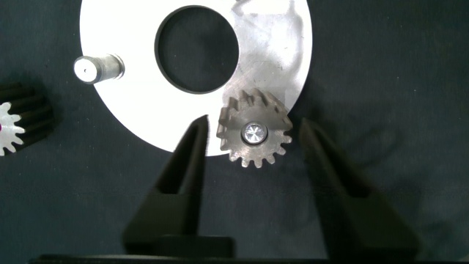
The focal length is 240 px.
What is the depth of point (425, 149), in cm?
17.0
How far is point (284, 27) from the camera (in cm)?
13.8
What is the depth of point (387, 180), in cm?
17.9
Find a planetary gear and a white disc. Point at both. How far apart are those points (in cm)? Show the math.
Planetary gear: pixel (253, 134), depth: about 12.0 cm
White disc: pixel (139, 109), depth: about 15.5 cm
Difference across the image: about 7.3 cm
Depth difference = 15.5 - 12.0 = 3.5 cm
Straight-line distance = sqrt(difference across the image^2 + depth difference^2) = sqrt(7.3^2 + 3.5^2) = 8.1 cm
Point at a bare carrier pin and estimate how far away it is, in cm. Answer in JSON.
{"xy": [97, 68], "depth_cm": 12.1}
